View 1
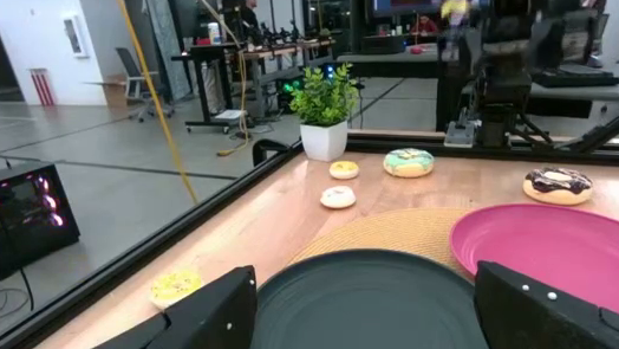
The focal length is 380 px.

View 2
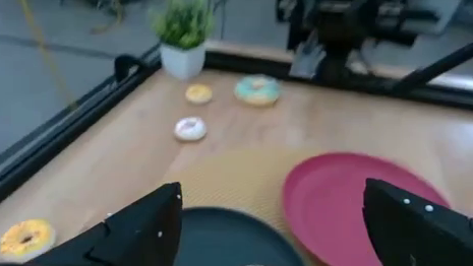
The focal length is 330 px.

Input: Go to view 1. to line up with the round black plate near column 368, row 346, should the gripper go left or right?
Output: right
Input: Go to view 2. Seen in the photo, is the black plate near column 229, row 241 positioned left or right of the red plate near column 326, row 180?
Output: left
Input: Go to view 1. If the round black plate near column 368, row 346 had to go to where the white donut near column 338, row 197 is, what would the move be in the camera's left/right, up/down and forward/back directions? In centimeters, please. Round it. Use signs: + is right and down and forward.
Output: -2, -12, +25
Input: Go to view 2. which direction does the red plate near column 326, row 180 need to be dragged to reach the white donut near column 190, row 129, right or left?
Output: left
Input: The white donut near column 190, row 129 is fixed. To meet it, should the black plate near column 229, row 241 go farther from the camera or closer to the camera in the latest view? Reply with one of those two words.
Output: farther
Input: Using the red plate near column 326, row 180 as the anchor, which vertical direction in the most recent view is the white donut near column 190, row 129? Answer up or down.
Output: up
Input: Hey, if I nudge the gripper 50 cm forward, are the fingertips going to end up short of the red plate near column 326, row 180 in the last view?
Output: No.
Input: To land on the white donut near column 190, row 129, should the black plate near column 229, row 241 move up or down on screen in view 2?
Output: up
